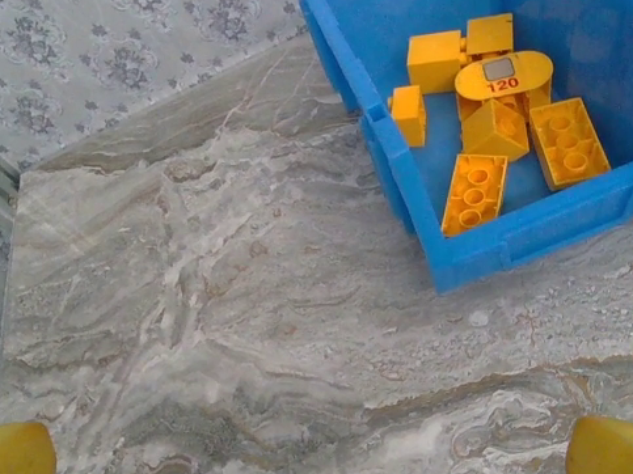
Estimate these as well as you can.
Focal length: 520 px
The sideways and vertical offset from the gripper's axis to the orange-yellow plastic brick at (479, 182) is 11.0 cm to the right and 2.7 cm down.
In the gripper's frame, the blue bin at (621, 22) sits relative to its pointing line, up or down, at 6.7 cm up.
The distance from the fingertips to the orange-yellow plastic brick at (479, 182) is 27.2 cm.
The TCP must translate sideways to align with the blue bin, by 16.5 cm to the right.
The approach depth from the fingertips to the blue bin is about 22.7 cm.
